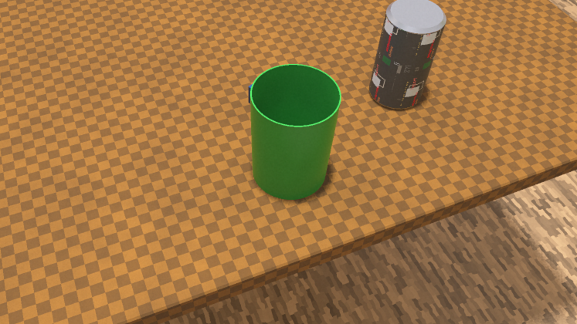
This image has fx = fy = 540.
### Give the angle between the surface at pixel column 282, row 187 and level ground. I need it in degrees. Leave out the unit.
88

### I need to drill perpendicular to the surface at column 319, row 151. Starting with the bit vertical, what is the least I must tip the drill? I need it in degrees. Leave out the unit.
89

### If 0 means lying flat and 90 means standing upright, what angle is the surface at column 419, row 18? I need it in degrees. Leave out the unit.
0

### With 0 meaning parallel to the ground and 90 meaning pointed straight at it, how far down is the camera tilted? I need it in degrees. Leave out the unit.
50

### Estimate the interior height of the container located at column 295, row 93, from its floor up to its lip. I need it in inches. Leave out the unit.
4

